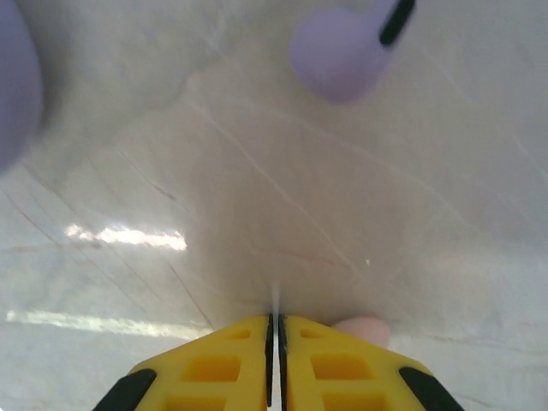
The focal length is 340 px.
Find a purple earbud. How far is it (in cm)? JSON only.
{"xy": [344, 44], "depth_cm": 5.2}
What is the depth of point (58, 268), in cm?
8.5
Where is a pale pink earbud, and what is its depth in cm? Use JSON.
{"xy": [364, 327], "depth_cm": 9.0}
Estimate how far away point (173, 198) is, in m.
0.08
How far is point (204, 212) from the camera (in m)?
0.08
